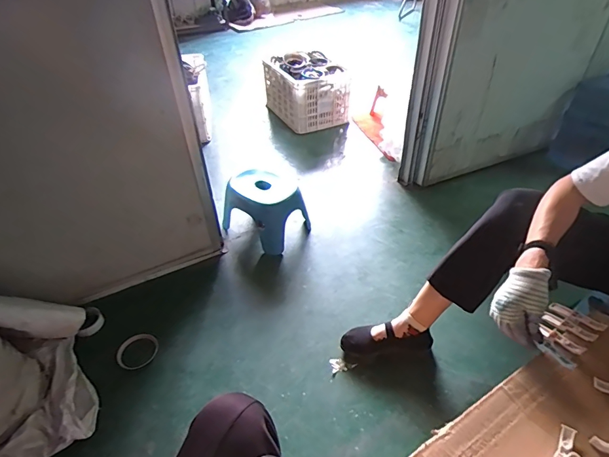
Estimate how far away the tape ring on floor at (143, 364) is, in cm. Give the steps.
Edges: (116, 351), (158, 351)
Real size ≈ 11.5 cm
Size in pixels = 158 - 116 = 42 px
Focal length ≈ 390 px
Depth = focal length * real size / size in pixels = 390 * 11.5 / 42 = 106.8 cm
